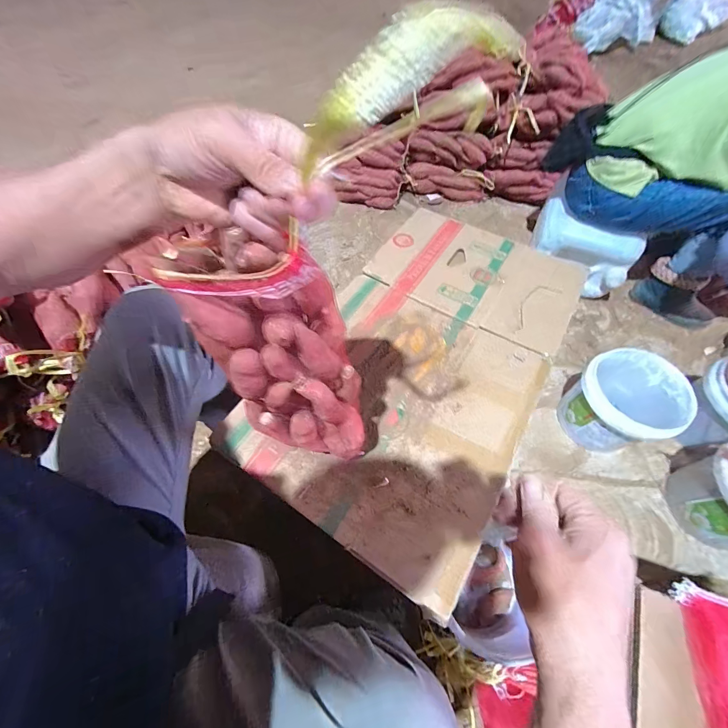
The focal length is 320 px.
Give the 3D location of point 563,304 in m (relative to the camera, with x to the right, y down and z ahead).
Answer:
(0.426, -0.128, 0.692)

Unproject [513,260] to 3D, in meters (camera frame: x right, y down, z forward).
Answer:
(0.351, -0.242, 0.760)

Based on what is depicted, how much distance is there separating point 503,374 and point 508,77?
1299 mm

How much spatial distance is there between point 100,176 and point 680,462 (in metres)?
1.22

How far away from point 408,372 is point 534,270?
42.0 cm

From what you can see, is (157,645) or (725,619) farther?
(725,619)

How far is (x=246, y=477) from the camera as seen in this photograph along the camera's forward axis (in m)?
0.84

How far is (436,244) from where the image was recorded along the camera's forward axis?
79.8 cm

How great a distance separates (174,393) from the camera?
477 mm

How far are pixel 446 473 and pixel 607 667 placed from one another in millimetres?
333

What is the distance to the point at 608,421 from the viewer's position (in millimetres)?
728

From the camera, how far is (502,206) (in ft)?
4.65

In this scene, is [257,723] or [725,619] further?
[725,619]

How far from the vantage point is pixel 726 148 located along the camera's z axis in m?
0.73

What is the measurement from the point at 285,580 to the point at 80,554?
0.46 m

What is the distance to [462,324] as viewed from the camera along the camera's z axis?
0.66m

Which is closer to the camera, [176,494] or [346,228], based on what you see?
[176,494]

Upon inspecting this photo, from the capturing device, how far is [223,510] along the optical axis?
2.554ft

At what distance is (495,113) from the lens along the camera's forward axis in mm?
1281

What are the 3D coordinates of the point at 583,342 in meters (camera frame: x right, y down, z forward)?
(0.707, -0.068, 1.040)

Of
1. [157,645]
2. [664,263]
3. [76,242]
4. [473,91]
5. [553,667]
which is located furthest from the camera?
[473,91]

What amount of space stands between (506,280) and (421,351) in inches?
11.36

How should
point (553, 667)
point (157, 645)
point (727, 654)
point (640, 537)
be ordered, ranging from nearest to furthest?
point (553, 667), point (157, 645), point (727, 654), point (640, 537)
